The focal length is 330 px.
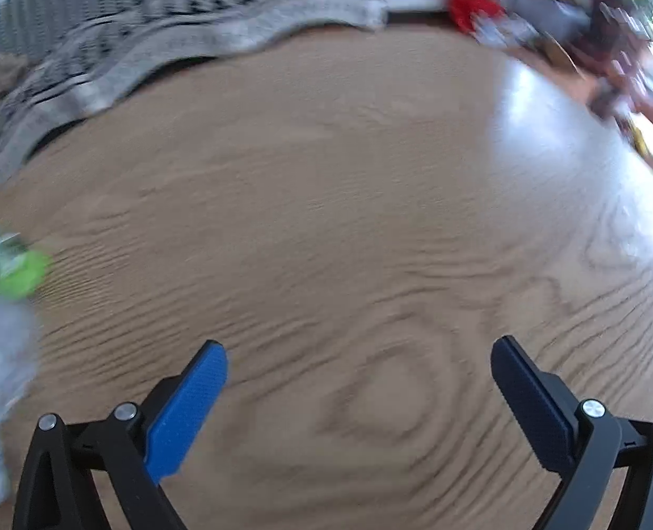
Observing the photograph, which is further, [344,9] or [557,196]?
[344,9]

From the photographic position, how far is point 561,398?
64 mm

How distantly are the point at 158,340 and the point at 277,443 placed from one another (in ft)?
0.261

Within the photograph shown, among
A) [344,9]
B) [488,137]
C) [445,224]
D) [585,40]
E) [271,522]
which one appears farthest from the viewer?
[585,40]

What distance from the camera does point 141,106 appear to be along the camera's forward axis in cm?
28.7

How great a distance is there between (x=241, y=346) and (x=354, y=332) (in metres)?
0.053

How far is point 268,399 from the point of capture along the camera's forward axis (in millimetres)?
130

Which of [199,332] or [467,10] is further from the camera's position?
[467,10]

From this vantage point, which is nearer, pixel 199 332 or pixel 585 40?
pixel 199 332

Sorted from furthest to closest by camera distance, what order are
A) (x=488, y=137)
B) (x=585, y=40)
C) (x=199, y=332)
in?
(x=585, y=40), (x=488, y=137), (x=199, y=332)

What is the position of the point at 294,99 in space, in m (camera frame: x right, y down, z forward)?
(-0.030, -0.141, 0.250)

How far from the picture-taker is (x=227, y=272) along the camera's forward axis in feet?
0.543

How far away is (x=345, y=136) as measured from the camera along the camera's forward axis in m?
0.215

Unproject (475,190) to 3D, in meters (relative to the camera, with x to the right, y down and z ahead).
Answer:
(0.092, -0.046, 0.181)

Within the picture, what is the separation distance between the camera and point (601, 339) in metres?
0.122

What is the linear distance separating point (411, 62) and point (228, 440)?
0.352 m

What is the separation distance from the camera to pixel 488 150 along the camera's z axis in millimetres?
200

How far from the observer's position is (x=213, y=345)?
0.355 feet

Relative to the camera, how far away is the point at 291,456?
0.116 meters

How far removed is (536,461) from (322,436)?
9.6 centimetres

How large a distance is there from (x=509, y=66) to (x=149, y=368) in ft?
1.447

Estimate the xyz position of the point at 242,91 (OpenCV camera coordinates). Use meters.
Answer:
(-0.083, -0.162, 0.268)

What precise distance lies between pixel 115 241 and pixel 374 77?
25.8 centimetres
